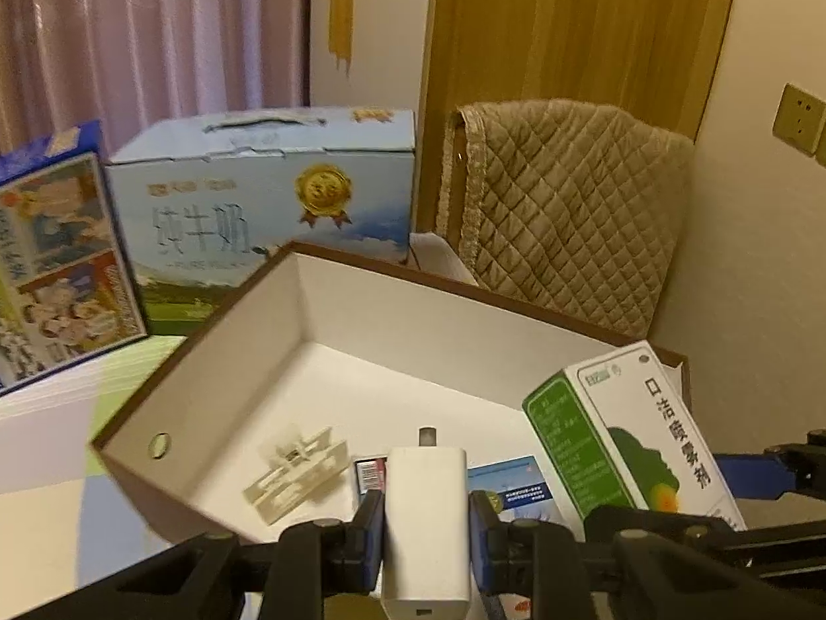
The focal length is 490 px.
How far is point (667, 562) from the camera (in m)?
0.08
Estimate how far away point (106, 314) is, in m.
0.42
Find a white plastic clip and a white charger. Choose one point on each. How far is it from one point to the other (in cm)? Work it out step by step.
White plastic clip: at (303, 464), depth ~ 33.8 cm
White charger: at (425, 547), depth ~ 13.2 cm
Difference in the image plane ~ 8.9 cm
Depth difference = 33.8 - 13.2 = 20.6 cm
Distance = sqrt(difference in the image plane**2 + depth difference**2) = sqrt(8.9**2 + 20.6**2) = 22.4 cm
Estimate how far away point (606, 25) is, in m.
0.49
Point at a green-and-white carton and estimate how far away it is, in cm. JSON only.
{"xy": [619, 437], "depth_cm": 15.7}
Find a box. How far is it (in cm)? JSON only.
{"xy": [208, 192], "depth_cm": 35.9}
